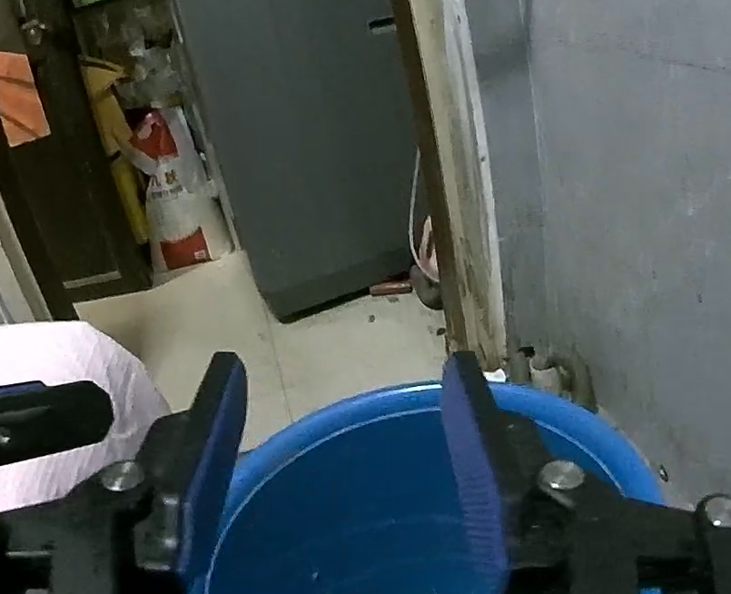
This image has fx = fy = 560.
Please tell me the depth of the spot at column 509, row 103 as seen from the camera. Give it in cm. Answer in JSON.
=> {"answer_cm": 77.0}
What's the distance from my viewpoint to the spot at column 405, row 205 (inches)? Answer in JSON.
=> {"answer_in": 48.5}
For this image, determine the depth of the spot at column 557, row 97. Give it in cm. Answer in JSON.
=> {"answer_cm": 70.6}
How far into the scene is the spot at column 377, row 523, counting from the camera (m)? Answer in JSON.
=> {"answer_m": 0.427}
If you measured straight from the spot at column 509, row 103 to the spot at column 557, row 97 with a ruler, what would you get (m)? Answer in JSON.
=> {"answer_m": 0.084}
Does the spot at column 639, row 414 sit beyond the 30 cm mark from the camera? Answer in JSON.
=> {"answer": true}
